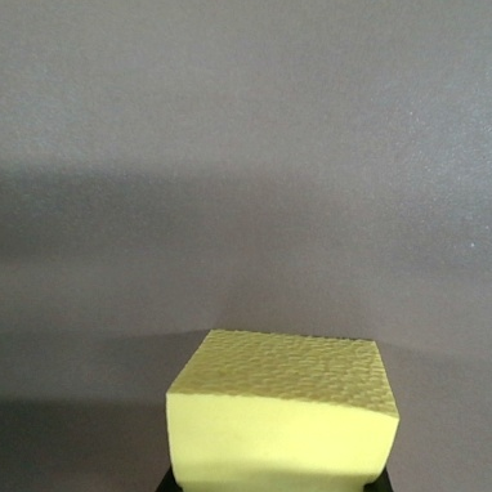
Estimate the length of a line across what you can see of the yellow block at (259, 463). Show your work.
Actual size ≈ 5.6 cm
Opposite edges: (173, 463), (384, 463)
Apparent size = 384 − 173 = 211 px
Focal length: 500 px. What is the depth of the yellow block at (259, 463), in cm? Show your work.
Depth = focal length × actual size ÷ apparent size = 500 × 5.6 ÷ 211 = 13.3 cm
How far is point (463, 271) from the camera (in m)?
0.180
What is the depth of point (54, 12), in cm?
16.1
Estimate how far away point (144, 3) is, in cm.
16.0
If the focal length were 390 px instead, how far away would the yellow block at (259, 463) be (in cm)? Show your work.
Depth = focal length × actual size ÷ apparent size = 390 × 5.6 ÷ 211 = 10.4 cm
